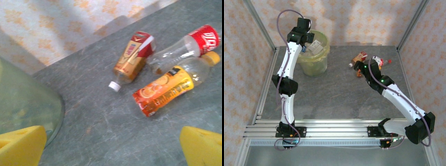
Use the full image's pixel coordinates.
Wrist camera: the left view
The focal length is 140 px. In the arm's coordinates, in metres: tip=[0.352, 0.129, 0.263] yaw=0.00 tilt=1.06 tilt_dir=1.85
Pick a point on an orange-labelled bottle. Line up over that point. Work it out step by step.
Orange-labelled bottle: at (163, 91)
Where the gripper would land: (163, 152)
Error right in the image ≈ 0.027 m
Error up in the image ≈ 0.111 m
Image right, in the arm's axes = (cos(yaw), sin(yaw)) = (cos(0.00), sin(0.00)) = (1.000, 0.000)
Image up, in the arm's axes = (-sin(yaw), cos(yaw)) = (0.000, 1.000)
Move = error right * image right + error up * image up = 0.027 * (1.000, 0.000) + 0.111 * (0.000, 1.000) = (0.027, 0.111) m
Target = tip + move = (0.352, 0.129) + (0.027, 0.111) = (0.379, 0.240) m
Length of the move = sqrt(0.027^2 + 0.111^2) = 0.114 m
Lined up to begin with (within 0.02 m)? 0.114 >= 0.02, so no
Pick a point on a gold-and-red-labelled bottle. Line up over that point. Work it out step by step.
Gold-and-red-labelled bottle: at (133, 57)
Where the gripper would land: (163, 152)
Error right in the image ≈ -0.027 m
Error up in the image ≈ 0.222 m
Image right, in the arm's axes = (cos(yaw), sin(yaw)) = (cos(0.00), sin(0.00)) = (1.000, 0.000)
Image up, in the arm's axes = (-sin(yaw), cos(yaw)) = (0.000, 1.000)
Move = error right * image right + error up * image up = -0.027 * (1.000, 0.000) + 0.222 * (0.000, 1.000) = (-0.027, 0.222) m
Target = tip + move = (0.352, 0.129) + (-0.027, 0.222) = (0.325, 0.351) m
Length of the move = sqrt((-0.027)^2 + 0.222^2) = 0.224 m
Lined up to begin with (within 0.02 m)? 0.224 >= 0.02, so no
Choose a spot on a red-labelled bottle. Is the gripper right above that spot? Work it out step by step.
Red-labelled bottle: at (187, 46)
Where the gripper would land: (163, 152)
Error right in the image ≈ 0.101 m
Error up in the image ≈ 0.216 m
Image right, in the arm's axes = (cos(yaw), sin(yaw)) = (cos(0.00), sin(0.00)) = (1.000, 0.000)
Image up, in the arm's axes = (-sin(yaw), cos(yaw)) = (0.000, 1.000)
Move = error right * image right + error up * image up = 0.101 * (1.000, 0.000) + 0.216 * (0.000, 1.000) = (0.101, 0.216) m
Target = tip + move = (0.352, 0.129) + (0.101, 0.216) = (0.453, 0.345) m
Length of the move = sqrt(0.101^2 + 0.216^2) = 0.238 m
Lined up (within 0.02 m)? 0.238 >= 0.02, so no
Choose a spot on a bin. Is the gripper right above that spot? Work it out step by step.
Bin: at (28, 99)
Where the gripper would land: (163, 152)
Error right in the image ≈ -0.279 m
Error up in the image ≈ 0.113 m
Image right, in the arm's axes = (cos(yaw), sin(yaw)) = (cos(0.00), sin(0.00)) = (1.000, 0.000)
Image up, in the arm's axes = (-sin(yaw), cos(yaw)) = (0.000, 1.000)
Move = error right * image right + error up * image up = -0.279 * (1.000, 0.000) + 0.113 * (0.000, 1.000) = (-0.279, 0.113) m
Target = tip + move = (0.352, 0.129) + (-0.279, 0.113) = (0.073, 0.242) m
Length of the move = sqrt((-0.279)^2 + 0.113^2) = 0.301 m
Lined up (within 0.02 m)? 0.301 >= 0.02, so no
